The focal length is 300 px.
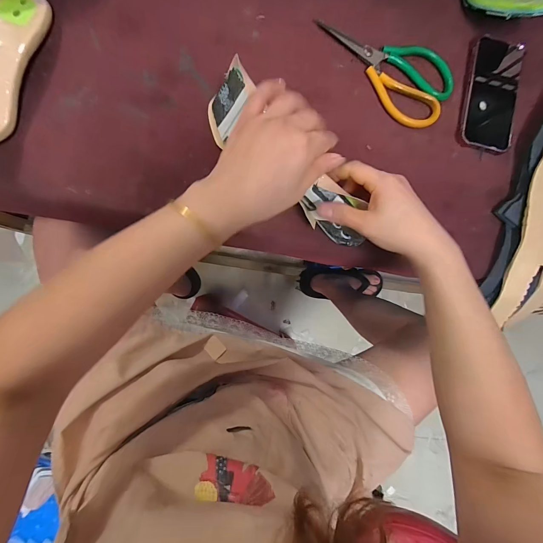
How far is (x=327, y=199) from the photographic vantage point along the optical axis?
0.33 meters

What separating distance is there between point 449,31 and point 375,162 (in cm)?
21.0

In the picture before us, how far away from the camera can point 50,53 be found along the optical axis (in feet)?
1.08

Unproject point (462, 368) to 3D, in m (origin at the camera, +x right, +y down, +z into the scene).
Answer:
(0.171, 0.086, 0.265)

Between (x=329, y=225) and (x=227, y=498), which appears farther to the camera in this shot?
(x=329, y=225)

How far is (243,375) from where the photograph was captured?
0.45 m

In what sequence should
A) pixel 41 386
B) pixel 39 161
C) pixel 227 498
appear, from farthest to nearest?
pixel 39 161 → pixel 227 498 → pixel 41 386

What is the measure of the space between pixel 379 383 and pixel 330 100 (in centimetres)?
41.1

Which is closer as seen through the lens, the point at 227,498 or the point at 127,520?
the point at 127,520

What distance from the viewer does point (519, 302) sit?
40.4 cm

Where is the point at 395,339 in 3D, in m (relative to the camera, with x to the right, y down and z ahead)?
(0.234, 0.128, 0.556)

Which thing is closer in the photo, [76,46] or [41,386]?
[41,386]

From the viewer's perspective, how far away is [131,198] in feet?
1.14

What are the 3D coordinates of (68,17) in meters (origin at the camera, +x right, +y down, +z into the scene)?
(-0.228, -0.286, 0.333)

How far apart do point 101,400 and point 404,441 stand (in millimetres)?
412

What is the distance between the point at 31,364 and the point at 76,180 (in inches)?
8.81

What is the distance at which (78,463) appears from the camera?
358 mm

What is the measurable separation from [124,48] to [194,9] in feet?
0.31

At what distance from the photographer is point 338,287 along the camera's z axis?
2.638 feet

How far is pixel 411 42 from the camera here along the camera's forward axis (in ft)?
1.31

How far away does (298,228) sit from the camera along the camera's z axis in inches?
14.89

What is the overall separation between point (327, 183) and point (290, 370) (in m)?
0.27

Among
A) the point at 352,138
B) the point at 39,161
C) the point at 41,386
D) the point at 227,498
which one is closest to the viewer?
the point at 41,386
